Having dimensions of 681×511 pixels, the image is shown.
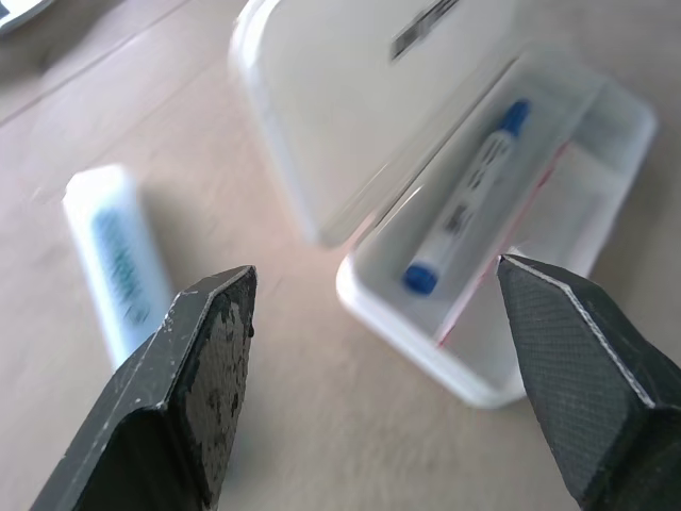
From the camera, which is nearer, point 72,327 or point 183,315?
point 183,315

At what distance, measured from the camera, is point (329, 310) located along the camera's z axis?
16.6 centimetres

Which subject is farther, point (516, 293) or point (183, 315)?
point (516, 293)

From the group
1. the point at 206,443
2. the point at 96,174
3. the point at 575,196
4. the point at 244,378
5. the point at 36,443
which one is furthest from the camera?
the point at 575,196

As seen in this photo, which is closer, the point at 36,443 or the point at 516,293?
the point at 516,293

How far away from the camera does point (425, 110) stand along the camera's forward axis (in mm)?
183

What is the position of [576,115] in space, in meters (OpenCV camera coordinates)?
(0.130, -0.078, 0.232)

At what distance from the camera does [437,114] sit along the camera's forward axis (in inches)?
7.58

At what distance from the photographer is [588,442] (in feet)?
0.22

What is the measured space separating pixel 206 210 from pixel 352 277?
6.8 cm

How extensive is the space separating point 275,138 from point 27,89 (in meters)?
0.15

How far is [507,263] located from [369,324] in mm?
76

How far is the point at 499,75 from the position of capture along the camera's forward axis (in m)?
0.23

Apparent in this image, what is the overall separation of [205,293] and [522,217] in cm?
16.7

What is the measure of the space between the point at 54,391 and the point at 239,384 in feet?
0.30

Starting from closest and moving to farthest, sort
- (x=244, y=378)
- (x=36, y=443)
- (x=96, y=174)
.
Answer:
(x=244, y=378) < (x=36, y=443) < (x=96, y=174)

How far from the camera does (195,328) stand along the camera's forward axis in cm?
6.7

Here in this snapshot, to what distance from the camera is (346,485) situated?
142mm

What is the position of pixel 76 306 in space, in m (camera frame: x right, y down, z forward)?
(-0.097, 0.018, 0.152)

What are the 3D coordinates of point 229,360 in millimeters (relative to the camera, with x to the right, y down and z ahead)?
(-21, 19, 78)

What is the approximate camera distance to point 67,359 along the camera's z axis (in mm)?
143

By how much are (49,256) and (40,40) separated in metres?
0.12

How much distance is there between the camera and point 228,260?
6.63 inches
